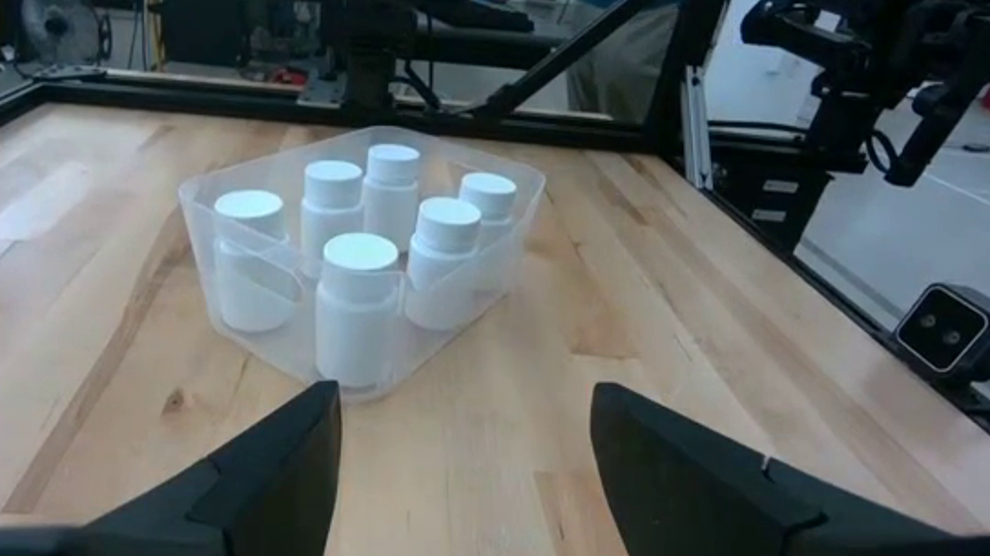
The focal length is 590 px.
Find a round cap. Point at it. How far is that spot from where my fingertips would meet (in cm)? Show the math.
Where the fingertips would meet: at (470, 407), depth ≈ 11.0 cm
Round cap: at (449, 216), depth ≈ 33.0 cm
Ahead = object depth - fingertip depth = 33.0 - 11.0 = 22.0 cm
Right of the fingertips ≈ 0.9 cm
Down from the fingertips ≈ -6.8 cm
Distance = √(ahead² + right² + down²) = √(22.0² + 0.9² + (-6.8)²) = 23.0 cm
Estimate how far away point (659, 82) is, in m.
0.692
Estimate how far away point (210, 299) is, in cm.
29.6
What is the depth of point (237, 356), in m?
0.269
